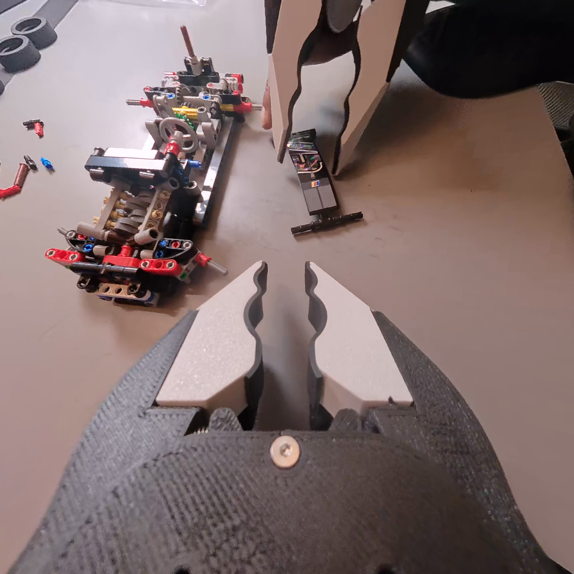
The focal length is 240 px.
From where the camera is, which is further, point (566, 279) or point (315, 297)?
point (566, 279)

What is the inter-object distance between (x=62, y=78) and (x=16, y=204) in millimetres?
179

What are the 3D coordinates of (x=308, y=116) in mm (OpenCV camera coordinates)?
(21, -165, 234)

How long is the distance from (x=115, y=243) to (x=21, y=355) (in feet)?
0.32

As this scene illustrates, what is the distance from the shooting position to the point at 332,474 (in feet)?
0.15

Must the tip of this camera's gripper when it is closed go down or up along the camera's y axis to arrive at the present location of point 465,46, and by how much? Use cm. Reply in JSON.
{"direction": "up", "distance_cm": 21.5}

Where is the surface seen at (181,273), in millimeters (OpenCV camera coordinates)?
(-69, -9, 157)

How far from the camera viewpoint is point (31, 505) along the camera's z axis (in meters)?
0.13

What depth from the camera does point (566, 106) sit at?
224 millimetres

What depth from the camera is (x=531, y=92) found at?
23.3cm

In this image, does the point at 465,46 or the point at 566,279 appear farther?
the point at 465,46

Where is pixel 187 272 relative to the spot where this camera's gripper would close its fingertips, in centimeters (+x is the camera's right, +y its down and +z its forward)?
(-6.7, 0.4, 1.0)

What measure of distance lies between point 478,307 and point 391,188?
0.11 meters

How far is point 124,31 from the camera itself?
30.4cm

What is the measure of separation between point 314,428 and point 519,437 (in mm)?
111

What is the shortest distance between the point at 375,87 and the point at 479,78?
0.15 meters

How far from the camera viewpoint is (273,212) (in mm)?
194

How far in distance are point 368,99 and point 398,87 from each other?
121 mm

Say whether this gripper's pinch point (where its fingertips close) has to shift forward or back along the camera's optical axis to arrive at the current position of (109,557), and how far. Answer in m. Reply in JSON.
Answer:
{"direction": "back", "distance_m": 0.115}

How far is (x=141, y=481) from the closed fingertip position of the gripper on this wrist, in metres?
0.12

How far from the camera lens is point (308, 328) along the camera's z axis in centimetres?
15.8

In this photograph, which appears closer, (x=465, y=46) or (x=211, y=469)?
(x=211, y=469)

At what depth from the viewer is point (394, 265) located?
0.17 meters

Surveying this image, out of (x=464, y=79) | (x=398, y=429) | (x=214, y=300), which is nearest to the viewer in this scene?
(x=398, y=429)

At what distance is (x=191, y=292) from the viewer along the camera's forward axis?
170 mm

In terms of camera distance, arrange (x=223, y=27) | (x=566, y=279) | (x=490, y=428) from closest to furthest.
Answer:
(x=490, y=428) → (x=566, y=279) → (x=223, y=27)

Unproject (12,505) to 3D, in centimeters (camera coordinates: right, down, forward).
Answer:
(-14.6, 11.6, 12.8)
